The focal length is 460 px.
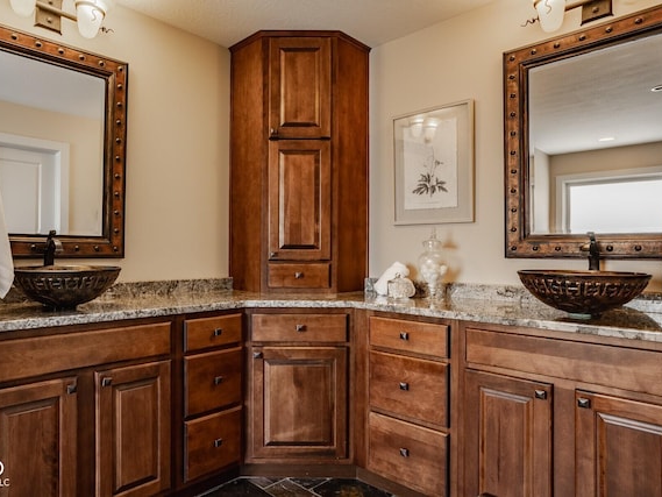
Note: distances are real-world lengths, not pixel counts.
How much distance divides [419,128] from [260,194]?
101 centimetres

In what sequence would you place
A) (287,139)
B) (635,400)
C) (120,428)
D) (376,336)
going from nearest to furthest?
(635,400)
(120,428)
(376,336)
(287,139)

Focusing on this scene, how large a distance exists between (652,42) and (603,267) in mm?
975

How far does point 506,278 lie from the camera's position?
236cm

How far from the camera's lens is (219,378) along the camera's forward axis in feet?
7.20

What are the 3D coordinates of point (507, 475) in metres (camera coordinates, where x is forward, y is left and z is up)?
(1.80, -0.69, -0.88)

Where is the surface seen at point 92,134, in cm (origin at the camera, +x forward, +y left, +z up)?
(233, 122, 59)

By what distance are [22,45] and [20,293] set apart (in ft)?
3.75

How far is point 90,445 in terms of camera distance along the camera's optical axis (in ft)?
5.79

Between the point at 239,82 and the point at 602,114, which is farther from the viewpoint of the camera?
the point at 239,82

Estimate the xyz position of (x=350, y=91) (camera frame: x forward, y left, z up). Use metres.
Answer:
(2.80, -0.12, 0.96)

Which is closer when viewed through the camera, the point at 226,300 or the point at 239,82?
the point at 226,300

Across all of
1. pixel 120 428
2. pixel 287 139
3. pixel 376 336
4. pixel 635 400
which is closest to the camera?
pixel 635 400

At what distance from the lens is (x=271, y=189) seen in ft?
8.78

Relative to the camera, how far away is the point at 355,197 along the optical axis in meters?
2.83

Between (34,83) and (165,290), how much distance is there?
3.97 feet

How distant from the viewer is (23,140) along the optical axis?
210 centimetres

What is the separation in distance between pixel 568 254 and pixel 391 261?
99 centimetres

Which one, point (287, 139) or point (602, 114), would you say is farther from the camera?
point (287, 139)

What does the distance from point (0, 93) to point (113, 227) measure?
0.77m

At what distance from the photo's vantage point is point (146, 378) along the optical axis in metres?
1.94

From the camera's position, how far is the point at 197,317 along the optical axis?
2.12m

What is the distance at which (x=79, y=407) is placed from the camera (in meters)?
1.74
